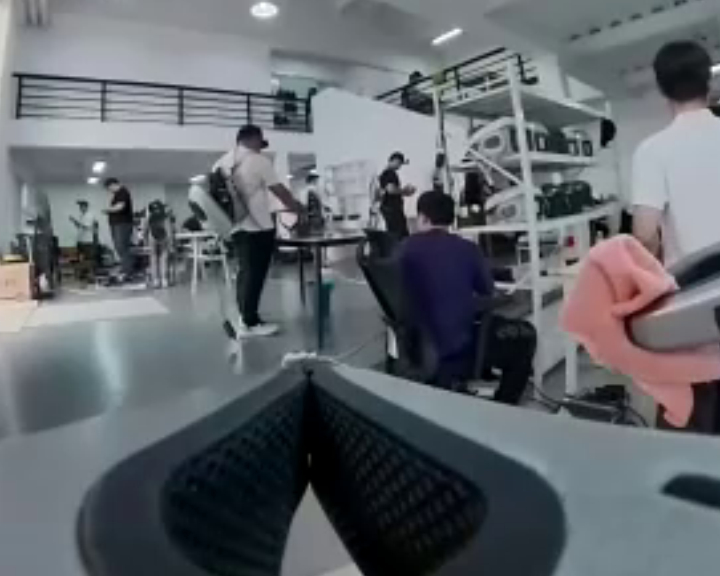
camera depth of the spot at (x=211, y=184) (feet) = 8.7
nearer to lens (the spot at (x=405, y=364) / the spot at (x=484, y=19)) = spot at (x=405, y=364)
estimated depth of the spot at (x=612, y=314) (feet) = 0.8
sensor-to-spot at (x=176, y=240) distance (feet) = 16.7
range to the spot at (x=174, y=242) (feet) = 16.7
depth reading for the spot at (x=426, y=208) (feet) = 6.9
